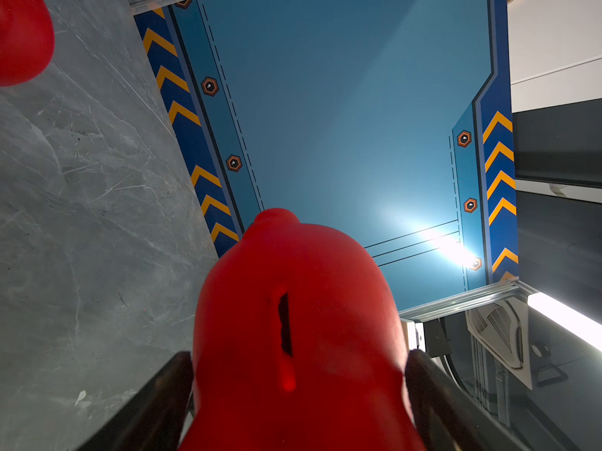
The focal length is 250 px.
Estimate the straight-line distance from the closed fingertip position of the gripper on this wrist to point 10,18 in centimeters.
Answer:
27.8

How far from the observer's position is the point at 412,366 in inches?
3.72

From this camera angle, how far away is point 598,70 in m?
1.547

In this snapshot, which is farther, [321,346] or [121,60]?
[121,60]

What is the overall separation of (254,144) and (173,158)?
0.740 feet

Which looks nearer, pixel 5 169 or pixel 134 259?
pixel 5 169

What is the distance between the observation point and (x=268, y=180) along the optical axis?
752mm

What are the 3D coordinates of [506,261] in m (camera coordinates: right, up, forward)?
(0.718, -0.119, 0.885)

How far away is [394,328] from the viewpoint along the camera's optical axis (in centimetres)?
9.9

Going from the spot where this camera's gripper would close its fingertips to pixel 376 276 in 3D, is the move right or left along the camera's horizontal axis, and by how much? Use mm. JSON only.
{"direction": "right", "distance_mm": 31}

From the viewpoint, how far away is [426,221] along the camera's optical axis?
0.825m

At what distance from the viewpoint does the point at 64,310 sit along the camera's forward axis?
0.257 m

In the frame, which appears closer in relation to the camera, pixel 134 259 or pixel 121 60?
pixel 134 259

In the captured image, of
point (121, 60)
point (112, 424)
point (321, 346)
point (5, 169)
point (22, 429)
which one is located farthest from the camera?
point (121, 60)

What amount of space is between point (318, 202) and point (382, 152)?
23.6 cm

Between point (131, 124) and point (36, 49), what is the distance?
279 mm

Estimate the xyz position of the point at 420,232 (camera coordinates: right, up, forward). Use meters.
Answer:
(0.393, -0.021, 0.834)

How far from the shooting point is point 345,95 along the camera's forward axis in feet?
2.318

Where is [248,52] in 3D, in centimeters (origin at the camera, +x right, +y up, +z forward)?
(-14.0, 43.0, 66.5)

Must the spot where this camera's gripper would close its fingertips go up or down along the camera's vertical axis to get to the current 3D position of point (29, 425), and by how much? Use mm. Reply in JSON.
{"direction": "down", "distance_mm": 104}

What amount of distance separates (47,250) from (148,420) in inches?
11.27

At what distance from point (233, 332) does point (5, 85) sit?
0.279m

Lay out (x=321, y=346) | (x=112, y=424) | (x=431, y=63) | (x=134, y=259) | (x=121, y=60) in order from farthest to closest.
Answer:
1. (x=431, y=63)
2. (x=121, y=60)
3. (x=134, y=259)
4. (x=321, y=346)
5. (x=112, y=424)

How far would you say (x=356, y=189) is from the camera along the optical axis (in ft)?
2.559

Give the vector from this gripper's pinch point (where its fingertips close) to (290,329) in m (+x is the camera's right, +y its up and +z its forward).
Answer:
(-0.004, 0.016, -0.009)

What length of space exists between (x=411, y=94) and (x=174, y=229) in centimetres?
70.3

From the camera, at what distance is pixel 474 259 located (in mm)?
876
